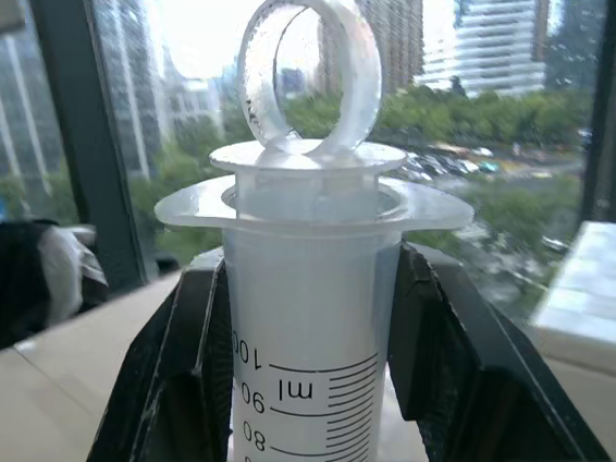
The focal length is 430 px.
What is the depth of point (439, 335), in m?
0.073
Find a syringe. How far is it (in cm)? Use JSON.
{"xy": [308, 216], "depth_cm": 7.4}
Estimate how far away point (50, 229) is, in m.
0.841
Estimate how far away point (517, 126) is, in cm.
89.0
